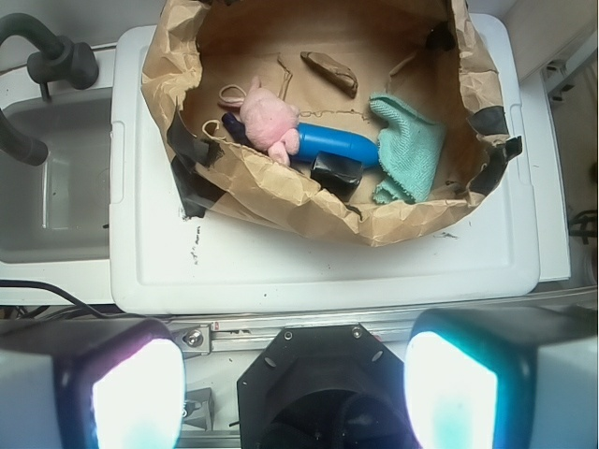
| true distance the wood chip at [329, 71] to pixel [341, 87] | 0.02 m. |
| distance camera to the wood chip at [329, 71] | 0.29 m. |
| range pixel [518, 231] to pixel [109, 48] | 0.46 m. |
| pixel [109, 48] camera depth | 0.31 m. |
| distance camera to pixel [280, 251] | 0.29 m. |
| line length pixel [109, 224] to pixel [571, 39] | 0.45 m. |
